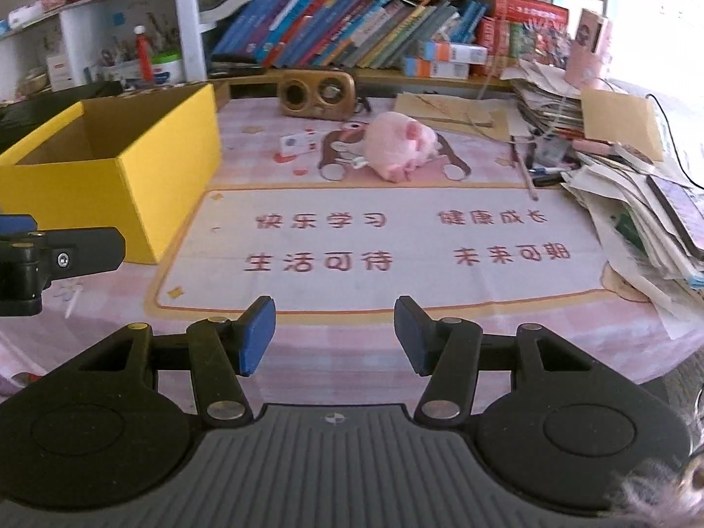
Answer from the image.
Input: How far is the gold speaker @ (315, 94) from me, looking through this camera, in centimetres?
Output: 60.0 centimetres
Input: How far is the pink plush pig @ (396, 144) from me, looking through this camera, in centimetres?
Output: 42.5 centimetres
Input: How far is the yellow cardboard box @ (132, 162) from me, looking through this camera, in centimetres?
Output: 28.0 centimetres
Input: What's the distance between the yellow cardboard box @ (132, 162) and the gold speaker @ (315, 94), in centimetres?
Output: 38.6 centimetres
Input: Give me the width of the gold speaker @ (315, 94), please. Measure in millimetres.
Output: 87 millimetres
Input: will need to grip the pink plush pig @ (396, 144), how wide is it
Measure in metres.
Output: 0.081 metres
